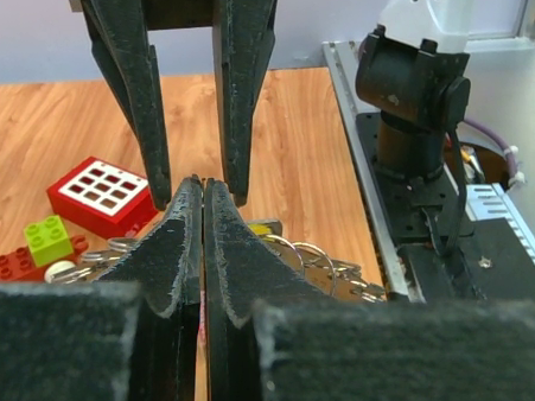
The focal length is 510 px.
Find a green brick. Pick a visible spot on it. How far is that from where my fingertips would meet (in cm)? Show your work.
Where the fingertips would meet: at (204, 189), depth ≈ 14.9 cm
Green brick: at (48, 240), depth ≈ 42.6 cm
Ahead = object depth − fingertip depth = 42.6 − 14.9 = 27.7 cm
Right of the fingertips ≈ -13.3 cm
Down from the fingertips ≈ 7.5 cm
Total distance = √(ahead² + right² + down²) = √(27.7² + (-13.3)² + 7.5²) = 31.6 cm
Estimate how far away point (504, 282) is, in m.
0.400
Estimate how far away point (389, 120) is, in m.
0.484
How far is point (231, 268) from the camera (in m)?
0.085
